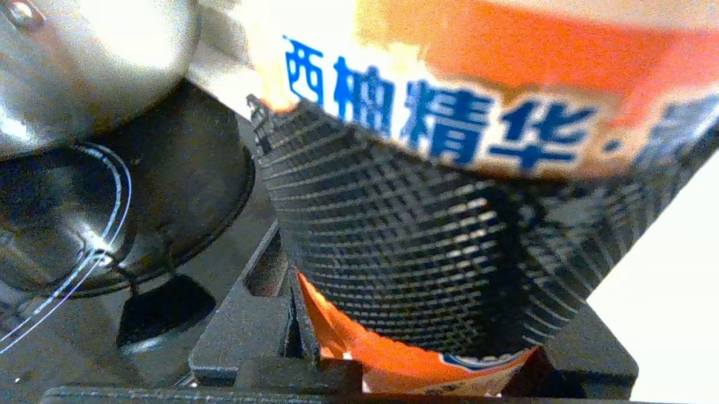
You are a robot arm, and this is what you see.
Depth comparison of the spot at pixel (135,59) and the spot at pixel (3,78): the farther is the spot at pixel (135,59).
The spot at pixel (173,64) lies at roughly 10.7 inches from the camera.
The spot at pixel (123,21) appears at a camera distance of 8.9 inches.
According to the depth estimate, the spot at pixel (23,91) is 8.3 inches from the camera.
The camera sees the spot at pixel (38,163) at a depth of 8.8 inches.
